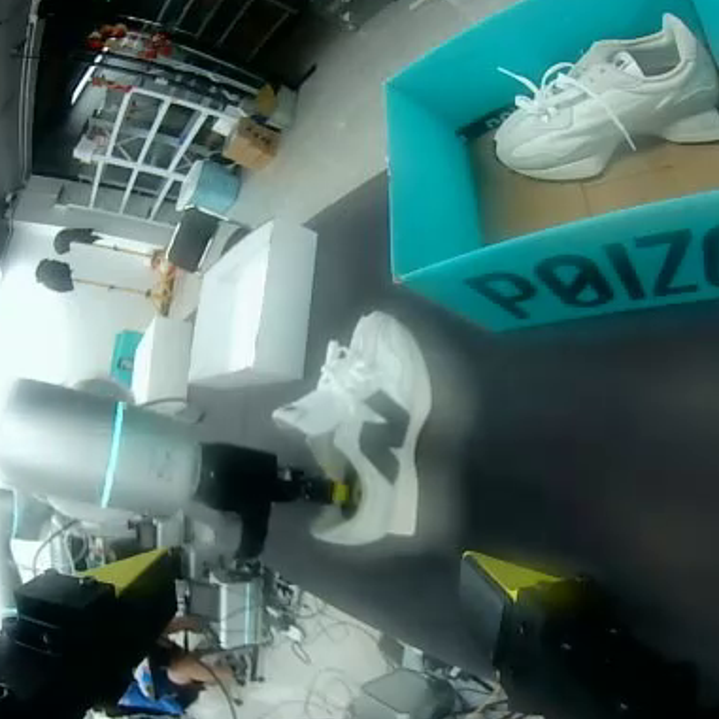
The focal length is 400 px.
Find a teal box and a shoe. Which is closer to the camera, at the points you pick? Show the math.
Teal box: at (533, 267), depth ≈ 24.5 cm
Shoe: at (361, 419), depth ≈ 44.7 cm
Compare the depths: 24.5 < 44.7
Closer: teal box
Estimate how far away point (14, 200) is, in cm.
329.7
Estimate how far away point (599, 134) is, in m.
0.24
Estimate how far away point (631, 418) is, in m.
0.27
